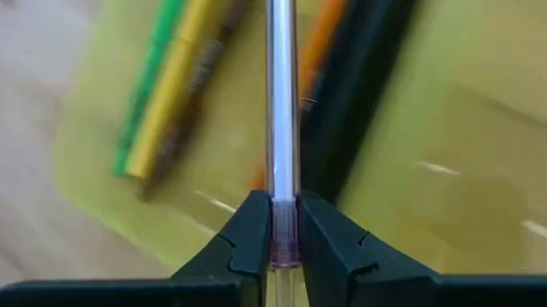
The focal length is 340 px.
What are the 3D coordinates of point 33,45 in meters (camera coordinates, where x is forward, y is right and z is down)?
(0.224, -0.164, -0.074)

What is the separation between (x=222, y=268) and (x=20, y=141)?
0.232 metres

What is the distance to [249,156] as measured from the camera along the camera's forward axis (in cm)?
16.5

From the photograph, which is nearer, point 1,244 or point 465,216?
point 465,216

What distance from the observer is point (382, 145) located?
145mm

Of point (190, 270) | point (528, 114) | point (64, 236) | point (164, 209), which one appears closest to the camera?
point (190, 270)

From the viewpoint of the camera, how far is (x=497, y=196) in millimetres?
134

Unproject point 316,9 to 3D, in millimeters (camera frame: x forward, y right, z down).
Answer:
(157, 19, -66)

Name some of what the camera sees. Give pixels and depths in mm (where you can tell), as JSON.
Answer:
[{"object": "clear pinkish pen", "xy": [280, 121]}, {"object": "green pencil", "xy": [148, 88], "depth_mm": 175}, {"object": "yellow pencil", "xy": [185, 74], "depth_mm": 177}]

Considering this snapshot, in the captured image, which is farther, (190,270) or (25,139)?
(25,139)

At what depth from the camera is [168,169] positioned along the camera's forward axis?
18.1 cm

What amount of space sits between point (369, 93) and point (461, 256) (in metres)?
0.073

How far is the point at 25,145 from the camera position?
221 millimetres

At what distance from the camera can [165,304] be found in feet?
0.110

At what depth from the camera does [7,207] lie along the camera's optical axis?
223mm

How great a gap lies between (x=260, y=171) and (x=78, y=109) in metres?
0.129

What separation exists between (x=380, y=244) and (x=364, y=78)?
85 millimetres

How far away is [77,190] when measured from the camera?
8.03 inches
